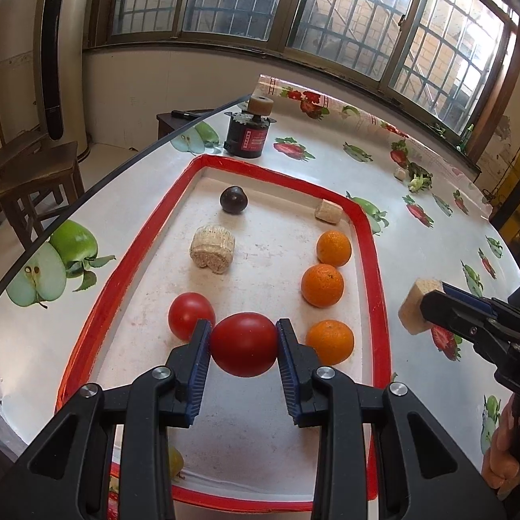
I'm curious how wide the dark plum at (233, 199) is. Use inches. 1.1 in
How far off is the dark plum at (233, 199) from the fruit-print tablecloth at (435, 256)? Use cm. 32.6 cm
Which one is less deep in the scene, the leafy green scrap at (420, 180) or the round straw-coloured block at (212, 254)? the round straw-coloured block
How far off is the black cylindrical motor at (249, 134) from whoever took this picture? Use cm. 30.8 cm
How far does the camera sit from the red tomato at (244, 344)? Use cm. 10.2 cm
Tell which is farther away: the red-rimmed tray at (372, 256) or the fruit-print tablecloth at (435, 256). the fruit-print tablecloth
